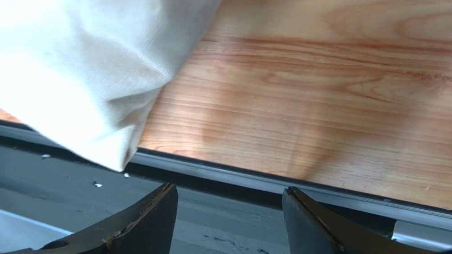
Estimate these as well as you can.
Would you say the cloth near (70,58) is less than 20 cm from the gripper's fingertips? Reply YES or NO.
YES
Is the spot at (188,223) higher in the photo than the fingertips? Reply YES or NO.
NO
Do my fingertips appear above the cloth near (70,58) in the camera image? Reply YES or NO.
NO
